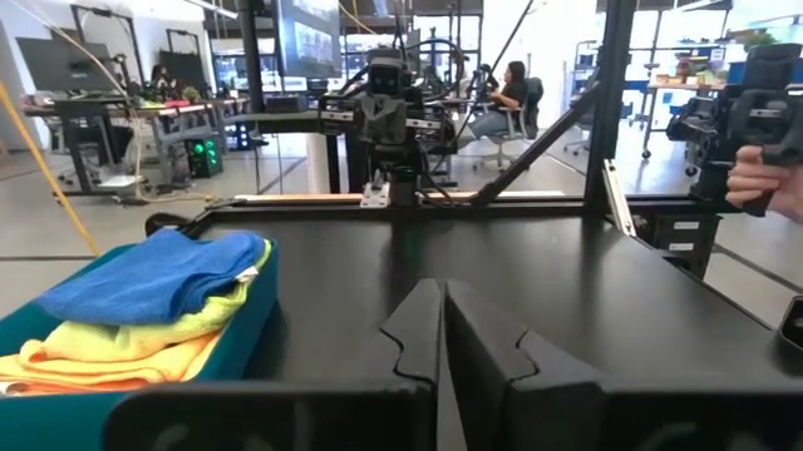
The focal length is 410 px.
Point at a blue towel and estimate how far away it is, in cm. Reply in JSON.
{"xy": [154, 283], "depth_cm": 32.2}
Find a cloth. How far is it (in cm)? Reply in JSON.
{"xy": [82, 342], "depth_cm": 30.0}
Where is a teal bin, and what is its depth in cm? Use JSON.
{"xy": [48, 424], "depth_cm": 25.2}
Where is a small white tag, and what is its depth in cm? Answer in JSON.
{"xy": [246, 276], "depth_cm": 36.8}
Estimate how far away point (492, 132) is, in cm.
338.2
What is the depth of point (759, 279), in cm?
228.7
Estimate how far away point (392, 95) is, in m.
0.581
